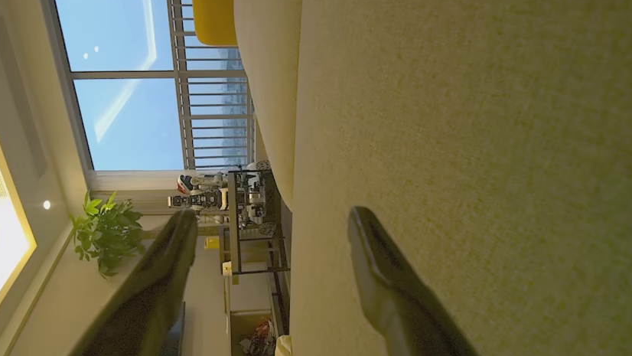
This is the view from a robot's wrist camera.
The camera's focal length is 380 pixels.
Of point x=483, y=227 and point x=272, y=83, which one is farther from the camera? point x=272, y=83
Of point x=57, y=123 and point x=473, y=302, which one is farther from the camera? point x=57, y=123
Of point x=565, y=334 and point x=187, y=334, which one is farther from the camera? point x=187, y=334
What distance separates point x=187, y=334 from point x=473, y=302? 328.1 cm
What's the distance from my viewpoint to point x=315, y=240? 35.5 cm
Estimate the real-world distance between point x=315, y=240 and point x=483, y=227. 21.7 cm
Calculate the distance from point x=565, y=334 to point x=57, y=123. 464.6 cm
